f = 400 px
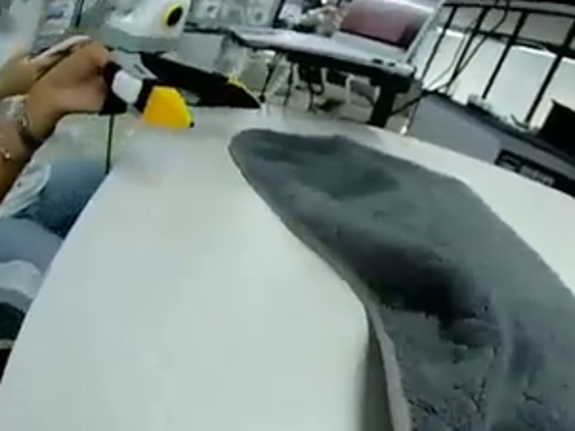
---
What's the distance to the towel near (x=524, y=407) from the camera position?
16.0 centimetres
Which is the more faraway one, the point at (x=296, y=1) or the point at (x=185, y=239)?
the point at (x=296, y=1)
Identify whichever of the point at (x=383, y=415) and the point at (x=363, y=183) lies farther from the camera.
the point at (x=363, y=183)
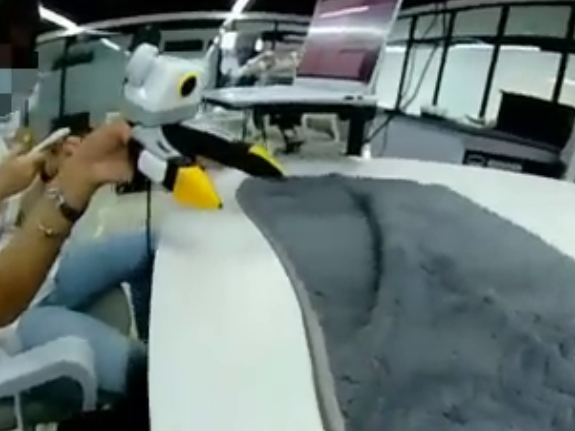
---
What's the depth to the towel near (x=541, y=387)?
16.9 centimetres
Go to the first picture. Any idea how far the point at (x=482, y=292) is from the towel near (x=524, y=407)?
10.1 centimetres
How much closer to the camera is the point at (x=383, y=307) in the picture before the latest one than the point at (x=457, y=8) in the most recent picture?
452.4 centimetres
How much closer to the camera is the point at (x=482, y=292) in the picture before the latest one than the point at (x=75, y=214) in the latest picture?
15.4 centimetres
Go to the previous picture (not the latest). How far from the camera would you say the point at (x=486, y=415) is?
15.3 centimetres
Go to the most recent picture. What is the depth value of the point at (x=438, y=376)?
18.4 centimetres
